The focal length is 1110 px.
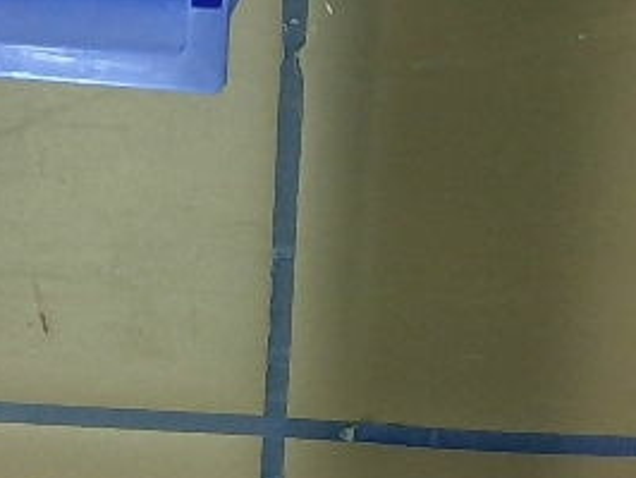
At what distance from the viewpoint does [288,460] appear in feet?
1.664

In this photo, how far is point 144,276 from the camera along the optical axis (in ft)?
1.563

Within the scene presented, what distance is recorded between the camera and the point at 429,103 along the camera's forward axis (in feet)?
1.468

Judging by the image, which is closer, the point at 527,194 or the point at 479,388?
the point at 527,194

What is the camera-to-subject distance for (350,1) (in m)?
0.432

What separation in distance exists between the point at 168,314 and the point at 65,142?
3.42 inches

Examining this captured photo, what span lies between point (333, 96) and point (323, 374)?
124mm

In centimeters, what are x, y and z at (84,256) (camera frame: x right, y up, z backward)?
(-9.9, -0.7, -47.3)

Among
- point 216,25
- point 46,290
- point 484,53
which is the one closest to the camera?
point 216,25

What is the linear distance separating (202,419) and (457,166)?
161 mm

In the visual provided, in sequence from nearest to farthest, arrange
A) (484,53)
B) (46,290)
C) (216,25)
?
(216,25)
(484,53)
(46,290)

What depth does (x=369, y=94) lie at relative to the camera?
0.446 metres

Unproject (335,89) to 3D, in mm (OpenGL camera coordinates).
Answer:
(7, 61, -446)

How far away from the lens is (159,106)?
44.9cm

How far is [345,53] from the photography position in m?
0.440

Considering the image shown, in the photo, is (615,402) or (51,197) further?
(615,402)

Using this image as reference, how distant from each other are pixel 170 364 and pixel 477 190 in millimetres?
153

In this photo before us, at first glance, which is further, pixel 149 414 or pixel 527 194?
pixel 149 414

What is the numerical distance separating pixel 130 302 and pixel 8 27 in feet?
0.613

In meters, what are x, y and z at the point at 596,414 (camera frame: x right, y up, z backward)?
(0.122, -0.076, -0.497)

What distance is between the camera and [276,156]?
1.497 ft

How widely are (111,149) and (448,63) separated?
143mm

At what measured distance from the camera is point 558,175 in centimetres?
45.8
